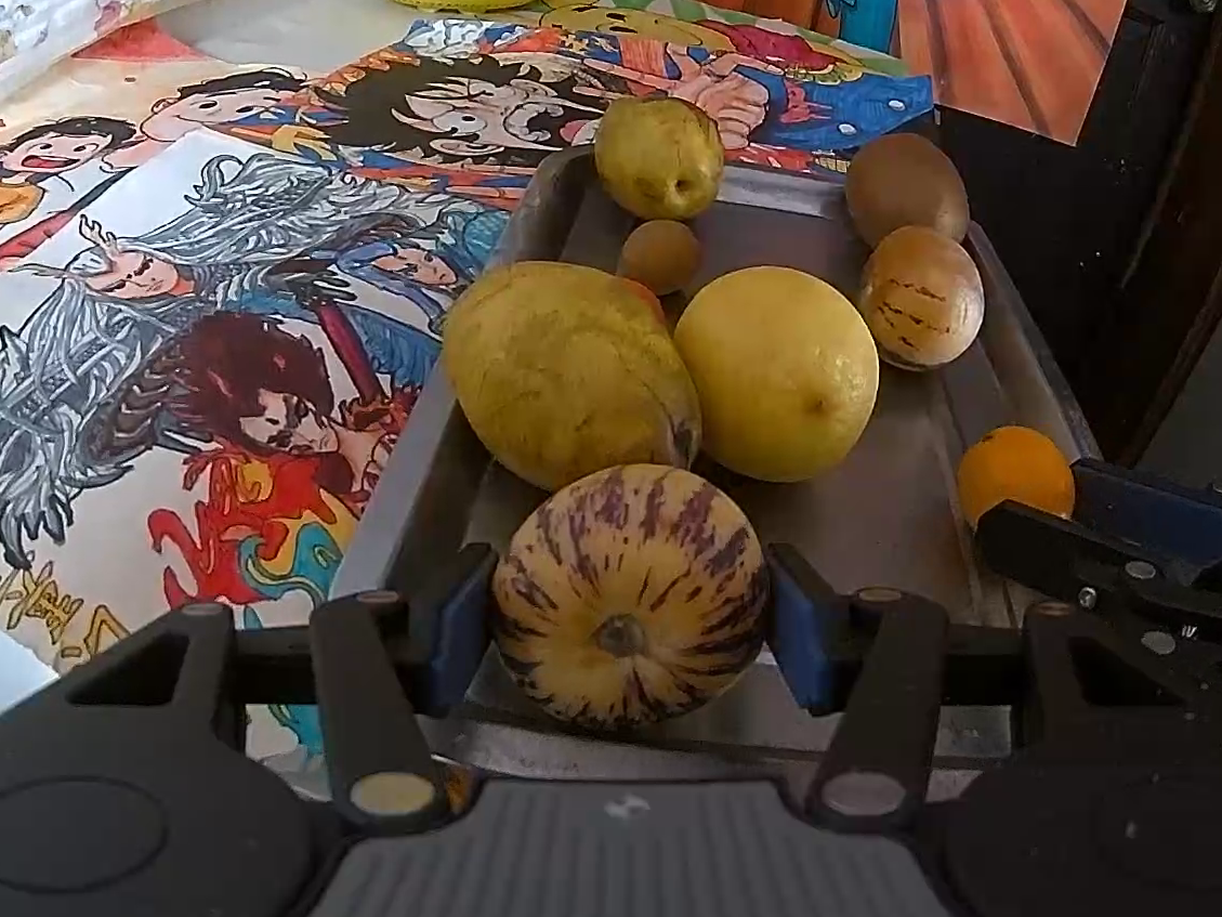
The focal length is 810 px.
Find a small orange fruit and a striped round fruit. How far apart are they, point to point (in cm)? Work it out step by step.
Small orange fruit: at (1014, 462), depth ≈ 20.0 cm
Striped round fruit: at (630, 594), depth ≈ 11.8 cm
Difference across the image ≈ 10.6 cm
Depth difference = 20.0 − 11.8 = 8.2 cm
Distance = √(difference across the image² + depth difference²) = √(10.6² + 8.2²) = 13.4 cm
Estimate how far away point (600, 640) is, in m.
0.119
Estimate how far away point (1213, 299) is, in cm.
73.9
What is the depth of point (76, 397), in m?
0.185
